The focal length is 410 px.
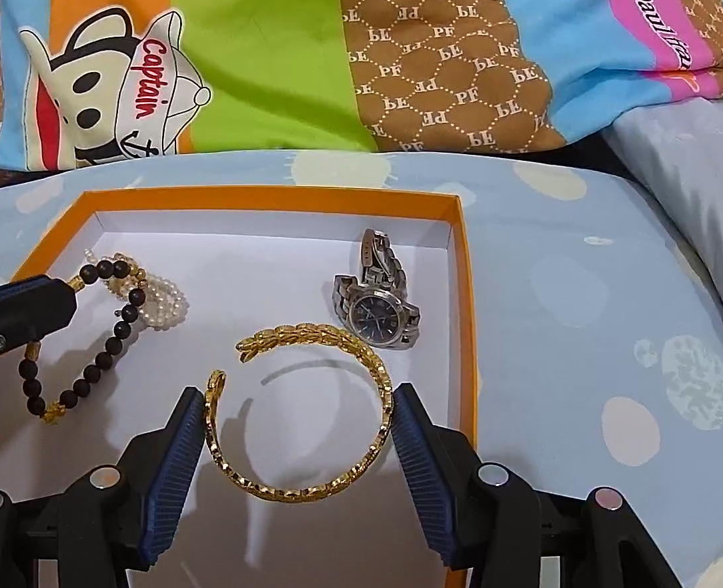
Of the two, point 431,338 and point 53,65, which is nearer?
point 431,338

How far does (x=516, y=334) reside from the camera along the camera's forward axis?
0.165 metres

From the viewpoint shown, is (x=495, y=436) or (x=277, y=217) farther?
(x=277, y=217)

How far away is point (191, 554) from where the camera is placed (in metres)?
0.107

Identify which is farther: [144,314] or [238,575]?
[144,314]

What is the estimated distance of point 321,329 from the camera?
13.6cm

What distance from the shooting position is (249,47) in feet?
0.940

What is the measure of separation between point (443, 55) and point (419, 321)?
22.2 cm

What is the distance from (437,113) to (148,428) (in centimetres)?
26.4

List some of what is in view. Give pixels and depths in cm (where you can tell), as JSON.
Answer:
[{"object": "light blue spotted cushion", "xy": [597, 313], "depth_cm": 17.0}, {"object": "tray", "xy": [462, 313]}, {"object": "gold open bangle", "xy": [298, 486]}]

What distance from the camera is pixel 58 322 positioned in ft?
0.390

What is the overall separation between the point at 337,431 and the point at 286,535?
4.0cm

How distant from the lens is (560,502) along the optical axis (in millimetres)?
74

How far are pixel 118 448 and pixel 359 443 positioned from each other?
9.1cm

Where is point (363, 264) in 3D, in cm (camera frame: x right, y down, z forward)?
(0.1, -1.3, 17.8)

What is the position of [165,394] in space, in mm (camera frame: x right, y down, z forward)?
(-77, 40, 147)

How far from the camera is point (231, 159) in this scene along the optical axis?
0.848ft

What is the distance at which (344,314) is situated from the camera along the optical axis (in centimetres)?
16.5
